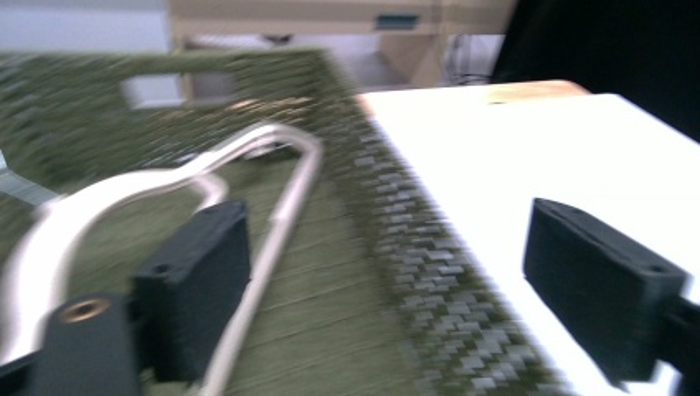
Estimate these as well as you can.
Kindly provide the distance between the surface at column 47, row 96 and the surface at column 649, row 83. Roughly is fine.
53 inches

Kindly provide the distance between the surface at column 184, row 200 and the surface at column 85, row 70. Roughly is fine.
5 inches

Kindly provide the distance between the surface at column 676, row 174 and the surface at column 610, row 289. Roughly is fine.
24 inches

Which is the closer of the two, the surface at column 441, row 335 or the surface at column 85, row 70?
The nearer one is the surface at column 441, row 335.

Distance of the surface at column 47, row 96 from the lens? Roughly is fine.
11 inches.

